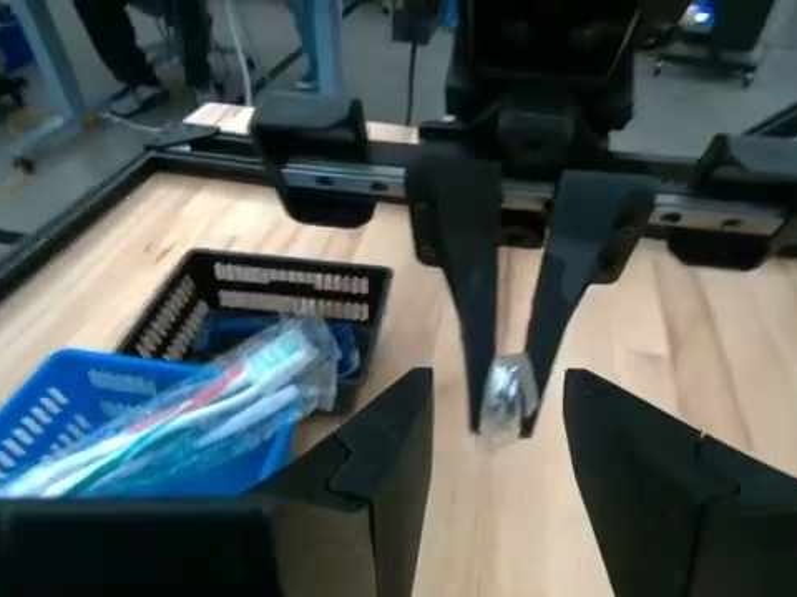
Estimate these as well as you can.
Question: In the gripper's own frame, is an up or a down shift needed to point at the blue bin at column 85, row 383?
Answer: down

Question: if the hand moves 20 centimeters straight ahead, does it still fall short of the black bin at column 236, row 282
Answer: Yes

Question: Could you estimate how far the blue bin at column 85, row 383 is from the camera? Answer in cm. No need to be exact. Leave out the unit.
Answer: 32

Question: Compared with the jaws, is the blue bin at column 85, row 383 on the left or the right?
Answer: left

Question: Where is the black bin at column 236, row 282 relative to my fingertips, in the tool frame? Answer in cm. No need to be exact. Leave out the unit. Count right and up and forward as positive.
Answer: [-17, -7, 29]

